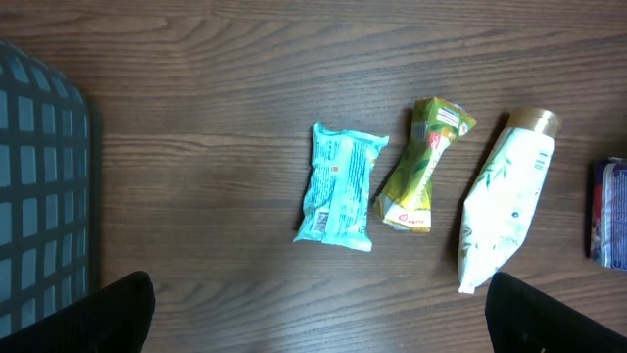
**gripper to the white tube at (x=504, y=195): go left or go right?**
right

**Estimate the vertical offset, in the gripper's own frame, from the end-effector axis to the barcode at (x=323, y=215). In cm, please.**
down by 10.8 centimeters

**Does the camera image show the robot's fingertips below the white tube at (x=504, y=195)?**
yes

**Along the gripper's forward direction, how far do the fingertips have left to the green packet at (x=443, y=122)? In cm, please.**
21.8 centimeters

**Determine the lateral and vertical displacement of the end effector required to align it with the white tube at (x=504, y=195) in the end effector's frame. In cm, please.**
right by 19.9 centimeters, down by 9.1 centimeters

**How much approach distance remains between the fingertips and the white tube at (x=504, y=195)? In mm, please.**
220 millimeters

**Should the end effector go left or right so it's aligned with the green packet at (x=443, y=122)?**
right

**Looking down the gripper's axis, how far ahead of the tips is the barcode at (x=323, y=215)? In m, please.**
0.209 meters

